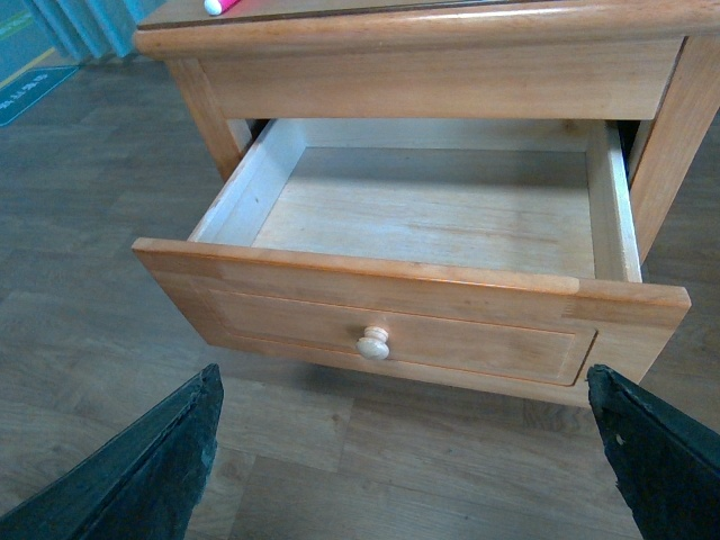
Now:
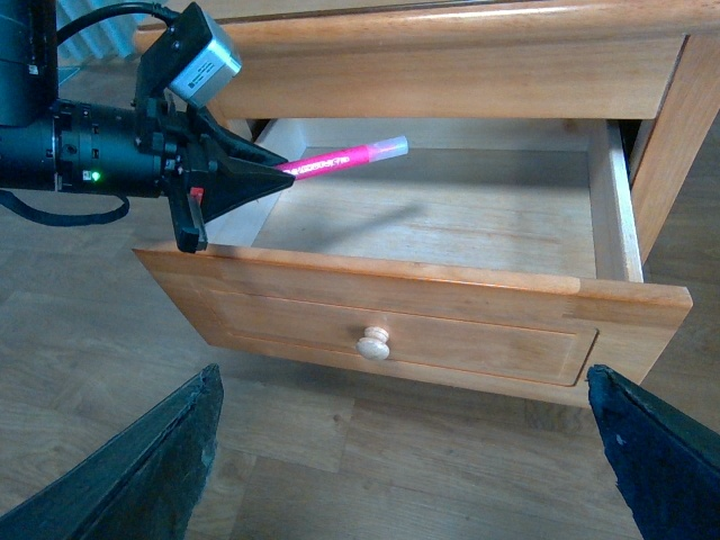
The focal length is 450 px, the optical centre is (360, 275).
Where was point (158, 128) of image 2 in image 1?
moved
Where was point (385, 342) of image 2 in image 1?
[384, 342]
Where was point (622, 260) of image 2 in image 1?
[621, 260]
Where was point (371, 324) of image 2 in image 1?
[371, 324]
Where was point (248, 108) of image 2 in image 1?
[247, 108]
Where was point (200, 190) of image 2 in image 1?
moved
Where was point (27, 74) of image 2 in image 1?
moved
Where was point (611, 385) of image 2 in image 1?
on the gripper
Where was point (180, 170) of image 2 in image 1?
moved
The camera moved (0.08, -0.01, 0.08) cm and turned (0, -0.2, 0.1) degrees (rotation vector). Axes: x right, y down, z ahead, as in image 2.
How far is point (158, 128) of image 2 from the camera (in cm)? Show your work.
Same point in image 1: it moved, so can't triangulate
Depth ≈ 26.8 cm
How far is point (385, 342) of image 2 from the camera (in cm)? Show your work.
Same point in image 1: (384, 342)
Lens distortion: small
Without the rotation = (384, 342) rotated by (0, 0.2, -0.1) degrees = (386, 342)
Parallax in x = 386 - 385 = 1 px, too small to triangulate
Depth ≈ 33.5 cm
